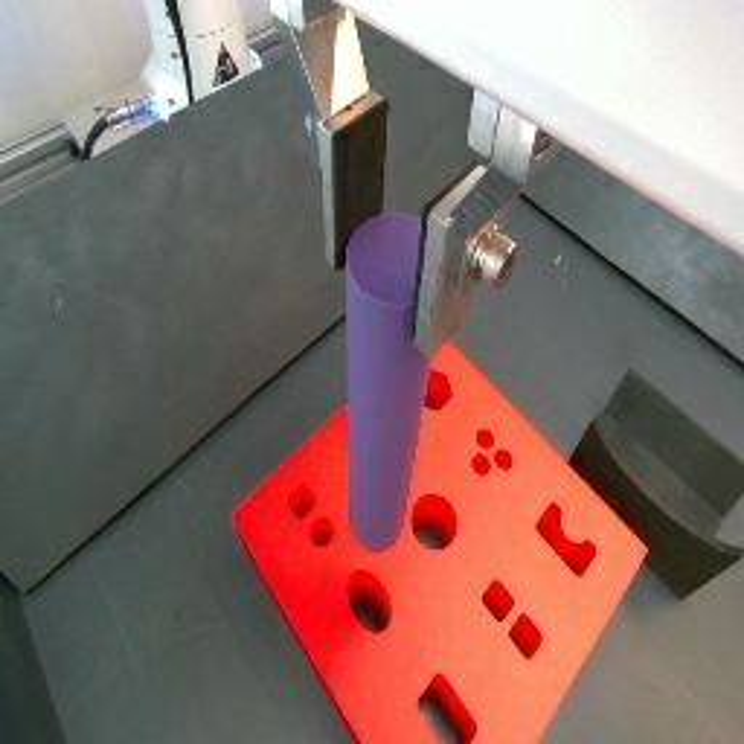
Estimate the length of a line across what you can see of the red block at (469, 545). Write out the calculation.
True size ≈ 23.0 cm
Edges: (324, 683), (563, 458)
Size in pixels = √((563 − 324)² + (683 − 458)²) = 328 px
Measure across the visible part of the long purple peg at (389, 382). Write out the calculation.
True size ≈ 3.0 cm
Edges: (350, 382), (425, 382)
Size in pixels = 425 − 350 = 75 px
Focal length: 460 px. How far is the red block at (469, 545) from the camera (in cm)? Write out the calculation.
Distance from the camera = focal length × true size / size in pixels = 460 × 23.0 / 328 = 32.3 cm
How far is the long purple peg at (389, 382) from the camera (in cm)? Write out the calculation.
Distance from the camera = focal length × true size / size in pixels = 460 × 3.0 / 75 = 18.4 cm
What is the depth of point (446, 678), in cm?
30.2
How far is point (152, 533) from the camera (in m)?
0.395
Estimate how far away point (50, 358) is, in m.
0.364
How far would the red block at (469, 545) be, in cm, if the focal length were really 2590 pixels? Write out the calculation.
Distance from the camera = focal length × true size / size in pixels = 2590 × 23.0 / 328 = 181.6 cm
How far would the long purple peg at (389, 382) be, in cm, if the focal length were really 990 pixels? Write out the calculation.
Distance from the camera = focal length × true size / size in pixels = 990 × 3.0 / 75 = 39.6 cm
